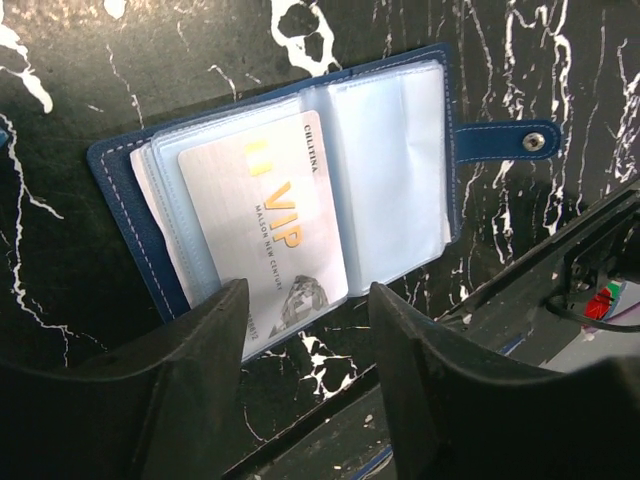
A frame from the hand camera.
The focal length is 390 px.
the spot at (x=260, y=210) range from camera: 14 centimeters.
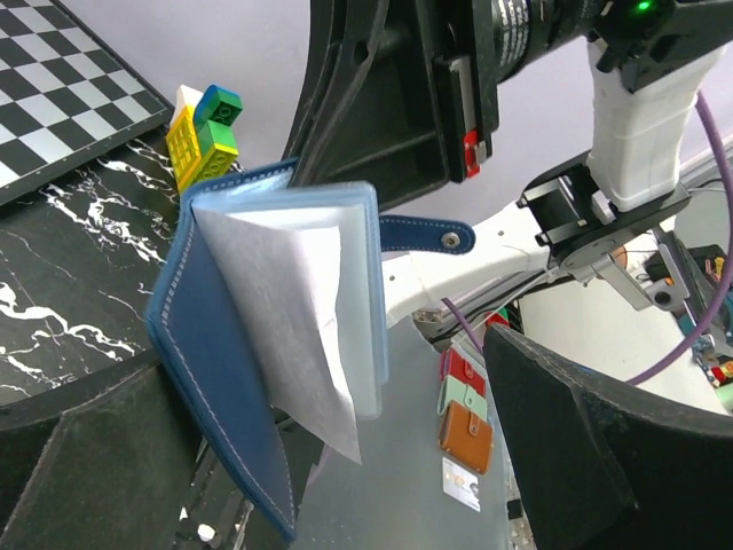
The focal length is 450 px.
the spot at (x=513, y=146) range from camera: 65 centimeters.
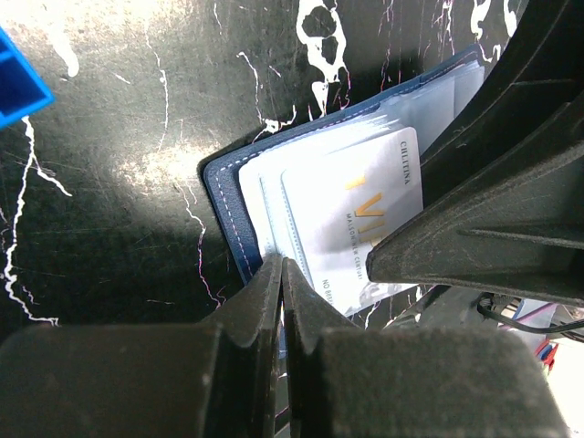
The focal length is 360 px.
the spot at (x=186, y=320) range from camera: 14 centimeters.
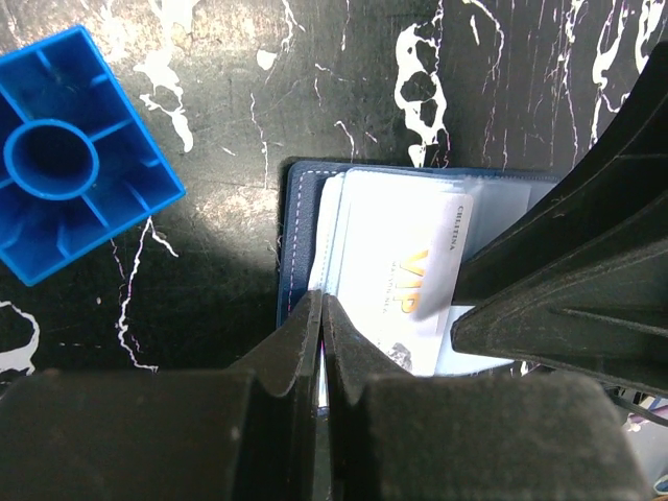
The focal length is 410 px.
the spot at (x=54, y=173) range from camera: 8 centimeters.
